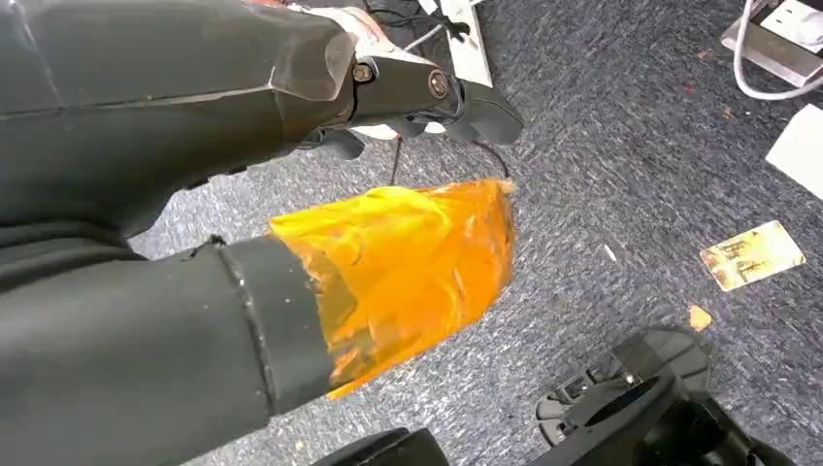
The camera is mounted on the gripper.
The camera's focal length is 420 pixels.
Query: How much jaw opening does the loose card require?
a) 3 centimetres
b) 5 centimetres
c) 2 centimetres
d) 1 centimetre
Result: b
